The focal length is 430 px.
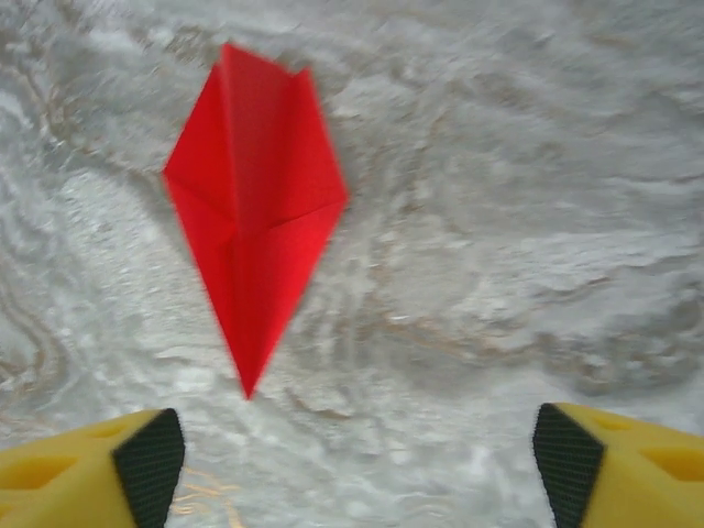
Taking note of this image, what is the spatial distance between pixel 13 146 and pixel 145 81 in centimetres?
9.3

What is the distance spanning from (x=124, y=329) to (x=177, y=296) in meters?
0.036

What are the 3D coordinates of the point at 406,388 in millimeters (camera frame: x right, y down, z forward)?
(31, 73, 251)

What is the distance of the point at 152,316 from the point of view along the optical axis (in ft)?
0.840

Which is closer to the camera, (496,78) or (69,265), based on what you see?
(69,265)

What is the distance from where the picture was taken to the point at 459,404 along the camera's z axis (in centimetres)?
25.0

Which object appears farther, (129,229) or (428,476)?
(129,229)

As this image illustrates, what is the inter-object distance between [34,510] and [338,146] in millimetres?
245

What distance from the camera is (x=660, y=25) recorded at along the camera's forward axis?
0.952 feet

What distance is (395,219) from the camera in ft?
0.876

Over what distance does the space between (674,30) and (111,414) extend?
1.435 feet

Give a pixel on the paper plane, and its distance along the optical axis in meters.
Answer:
(253,209), 0.241 meters

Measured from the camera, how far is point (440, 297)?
0.259m

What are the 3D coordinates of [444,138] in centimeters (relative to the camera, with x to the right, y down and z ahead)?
(5.9, -8.1, 27.6)

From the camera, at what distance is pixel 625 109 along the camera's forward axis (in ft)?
0.920

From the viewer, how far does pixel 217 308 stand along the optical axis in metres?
0.240

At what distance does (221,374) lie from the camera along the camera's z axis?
0.824ft

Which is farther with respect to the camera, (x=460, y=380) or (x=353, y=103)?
(x=353, y=103)
